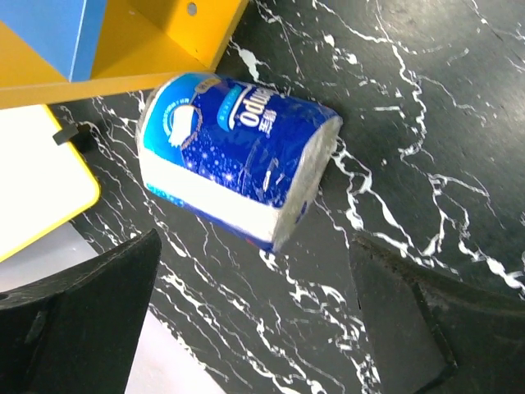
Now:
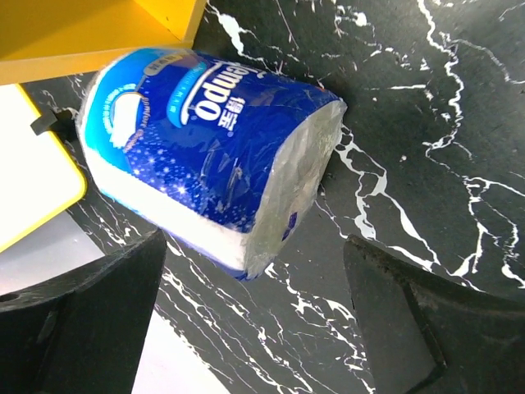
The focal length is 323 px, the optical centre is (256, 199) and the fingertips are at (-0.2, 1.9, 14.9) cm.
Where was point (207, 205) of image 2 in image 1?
[249, 188]
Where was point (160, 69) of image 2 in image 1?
[207, 88]
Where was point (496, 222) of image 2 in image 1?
[453, 209]
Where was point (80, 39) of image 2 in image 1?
[138, 65]
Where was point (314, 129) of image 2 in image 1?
[324, 135]
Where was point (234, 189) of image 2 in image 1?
[271, 175]
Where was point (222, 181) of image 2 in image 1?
[263, 170]
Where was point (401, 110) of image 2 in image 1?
[382, 125]
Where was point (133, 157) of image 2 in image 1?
[188, 153]
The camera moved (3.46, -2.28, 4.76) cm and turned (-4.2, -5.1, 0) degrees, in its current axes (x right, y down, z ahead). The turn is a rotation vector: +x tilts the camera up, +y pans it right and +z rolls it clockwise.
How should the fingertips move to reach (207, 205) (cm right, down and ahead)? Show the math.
Match in image 1: (249, 188)
Lens distortion: small
With the camera's turn undone = (249, 188) rotated by (4.2, 5.1, 0) degrees = (278, 164)
Disparity in x = 278 - 207 = 71 px
Pixels from centre = 278 - 256 = 22 px
Depth = (focal length × move right - pixels from centre × move ahead) / disparity = (323 × 3.46 - 22 × 4.76) / 71 = (1117.58 - 104.72) / 71 = 1012.86 / 71 = 14.3 cm
Right of the camera = (x - centre x) × depth / focal length = (207 - 256) × 14.3 / 323 = -2.2 cm
Down from the camera = (y - centre y) × depth / focal length = (205 - 199) × 14.3 / 323 = 0.3 cm
Offset = (right, down, depth) - fingertips = (-2.2, 0.3, 14.3) - (-0.2, 1.9, 14.9) = (-2.0, -1.6, -0.6) cm
If I closed now, would that point be between the fingertips? maybe
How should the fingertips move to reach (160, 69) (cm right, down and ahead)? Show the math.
Match in image 1: (207, 88)
Lens distortion: small
With the camera's turn undone = (207, 88) rotated by (4.2, 5.1, 0) degrees = (235, 62)
Disparity in x = 235 - 160 = 75 px
Pixels from centre = 235 - 256 = -21 px
Depth = (focal length × move right - pixels from centre × move ahead) / disparity = (323 × 3.46 - (-21) × 4.76) / 75 = (1117.58 - (-99.96)) / 75 = 1217.54 / 75 = 16.2 cm
Right of the camera = (x - centre x) × depth / focal length = (160 - 256) × 16.2 / 323 = -4.8 cm
Down from the camera = (y - centre y) × depth / focal length = (69 - 199) × 16.2 / 323 = -6.5 cm
Offset = (right, down, depth) - fingertips = (-4.8, -6.5, 16.2) - (-0.2, 1.9, 14.9) = (-4.6, -8.4, 1.3) cm
If I closed now, would that point be between the fingertips? no
